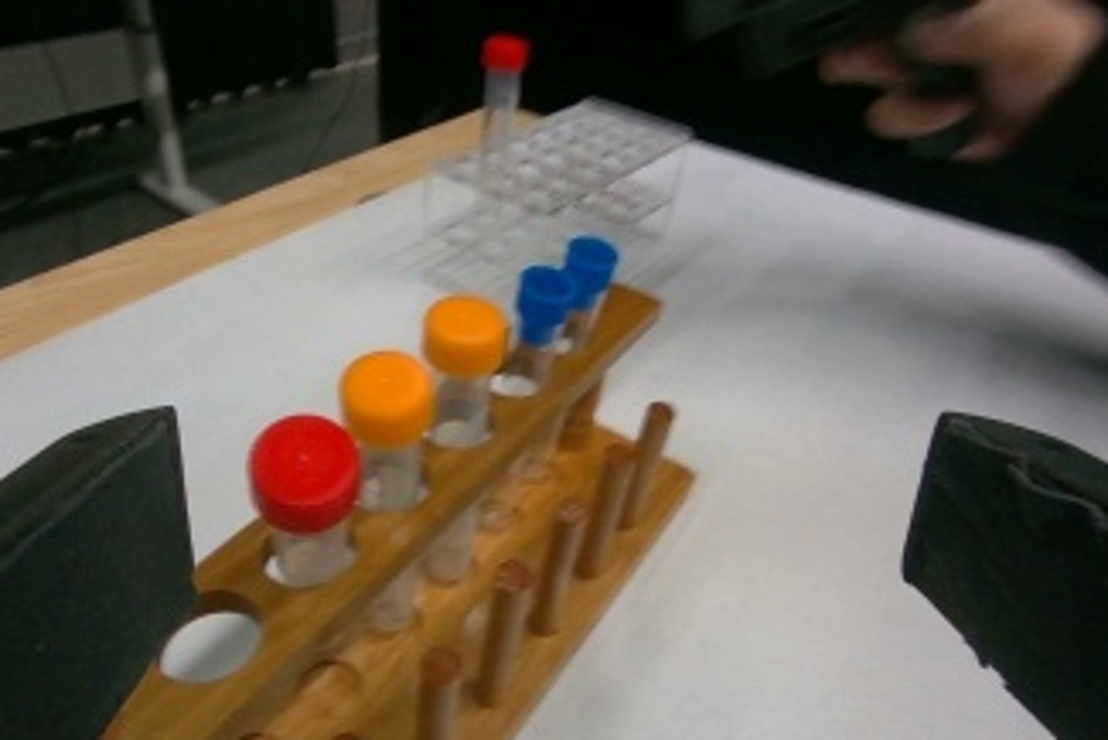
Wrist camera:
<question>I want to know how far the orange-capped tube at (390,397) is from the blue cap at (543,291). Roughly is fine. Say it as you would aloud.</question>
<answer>seventy-one millimetres</answer>
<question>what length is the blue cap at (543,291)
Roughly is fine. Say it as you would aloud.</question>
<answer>twenty-two millimetres</answer>
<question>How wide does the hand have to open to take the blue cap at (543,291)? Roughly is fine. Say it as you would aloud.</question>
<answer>fifteen millimetres</answer>
